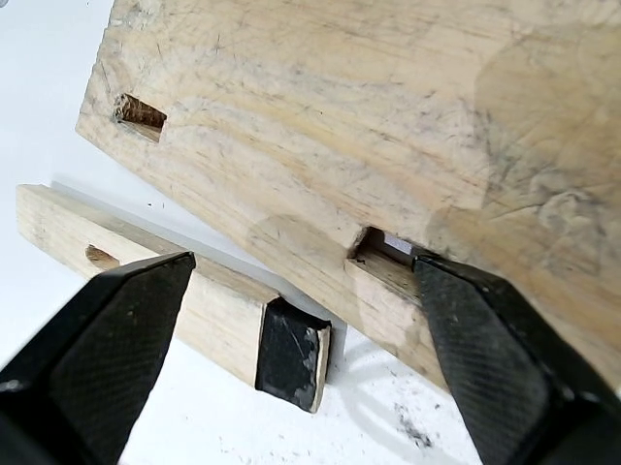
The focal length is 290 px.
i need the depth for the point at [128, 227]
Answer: approximately 16.4 centimeters
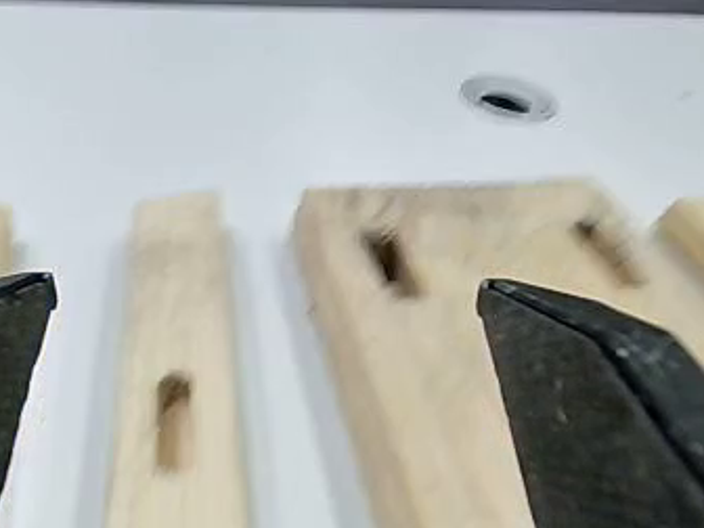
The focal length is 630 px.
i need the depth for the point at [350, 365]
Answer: approximately 19.9 centimeters
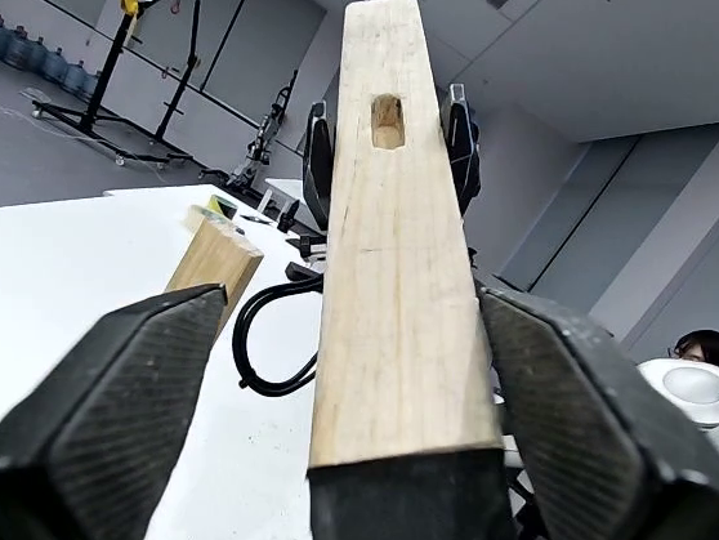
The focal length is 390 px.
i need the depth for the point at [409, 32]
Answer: approximately 16.5 centimeters
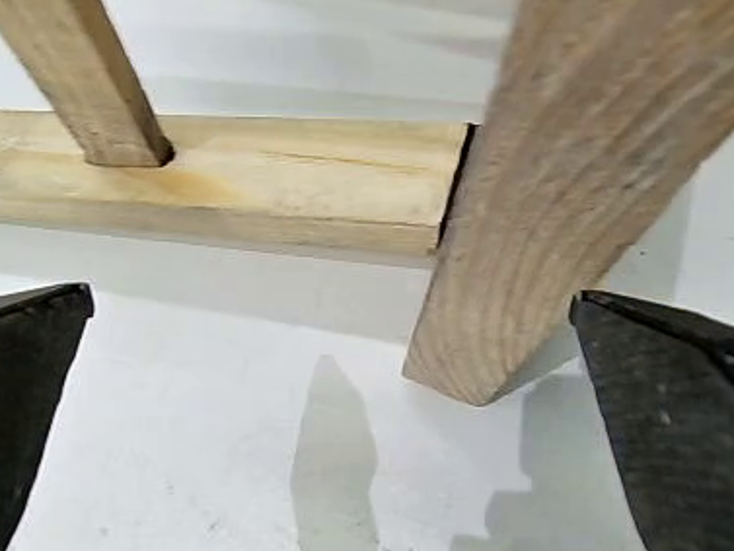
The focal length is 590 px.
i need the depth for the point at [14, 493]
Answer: approximately 7.6 centimeters
